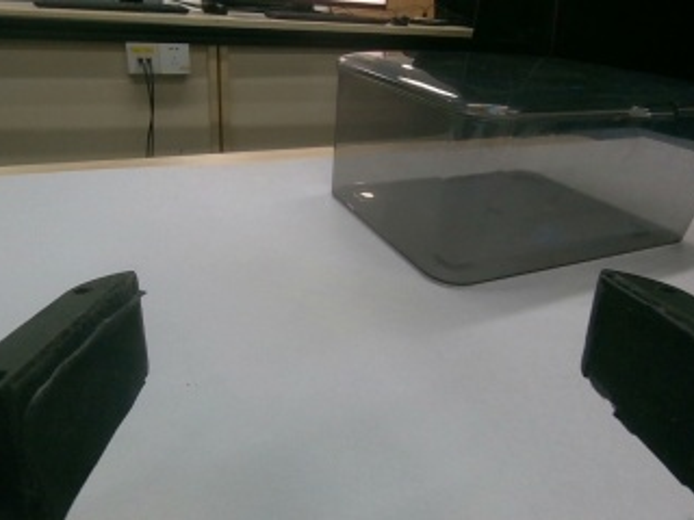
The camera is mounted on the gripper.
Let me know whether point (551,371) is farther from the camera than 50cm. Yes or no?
No
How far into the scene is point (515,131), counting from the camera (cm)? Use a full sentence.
The distance from the camera to point (515,131) is 23.4cm.
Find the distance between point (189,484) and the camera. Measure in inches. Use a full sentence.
In camera coordinates, point (189,484) has a depth of 5.9in.
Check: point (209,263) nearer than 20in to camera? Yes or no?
Yes
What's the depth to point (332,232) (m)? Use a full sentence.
Point (332,232) is at a depth of 0.319m.
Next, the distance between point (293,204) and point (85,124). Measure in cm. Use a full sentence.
The distance separating point (293,204) and point (85,124) is roughly 120.9cm.
